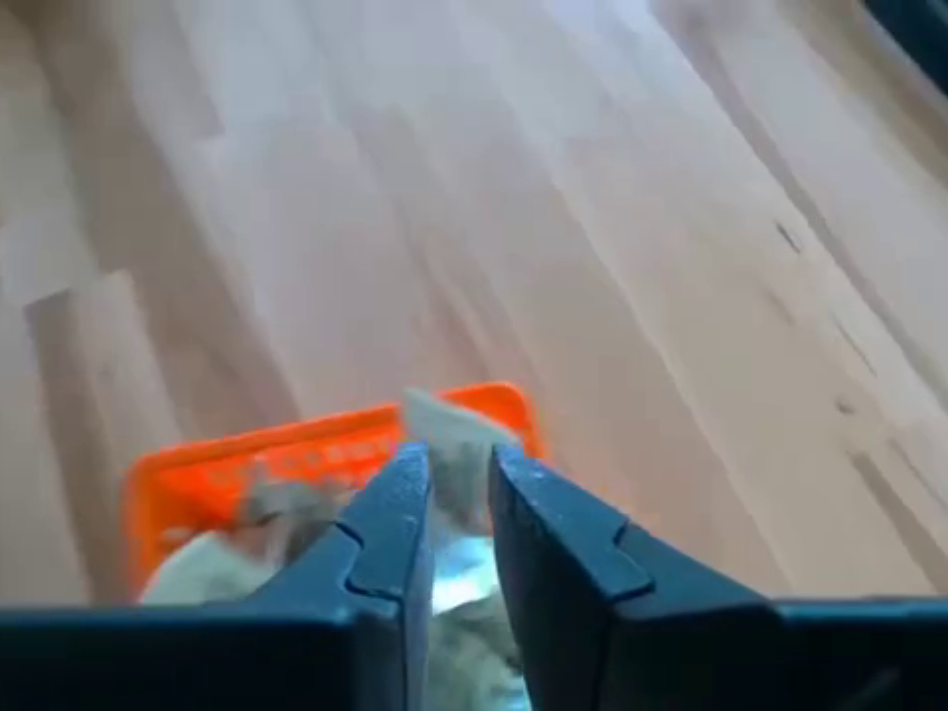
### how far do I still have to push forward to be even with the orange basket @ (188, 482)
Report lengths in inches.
The forward distance from the fingertips along the gripper's pointing direction to the orange basket @ (188, 482) is 2.6 in.

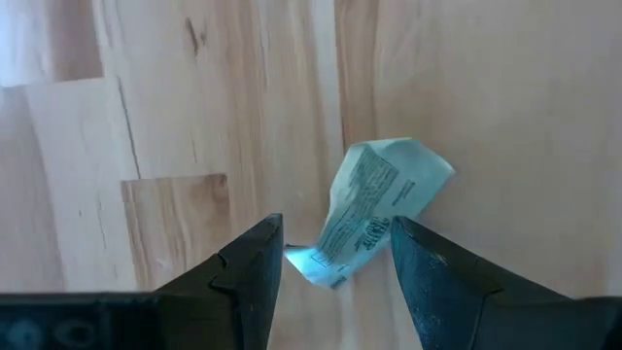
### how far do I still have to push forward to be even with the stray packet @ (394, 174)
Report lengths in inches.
The forward distance from the fingertips along the gripper's pointing direction to the stray packet @ (394, 174) is 0.4 in.

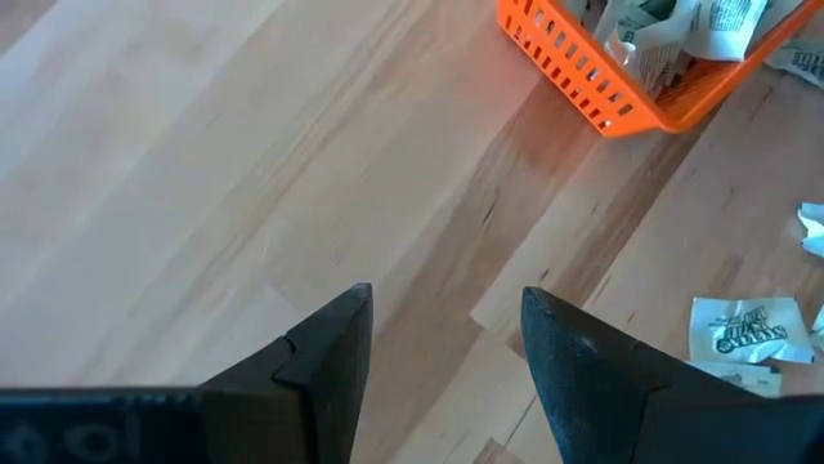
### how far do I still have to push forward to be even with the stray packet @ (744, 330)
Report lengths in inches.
The forward distance from the fingertips along the gripper's pointing direction to the stray packet @ (744, 330) is 3.4 in.

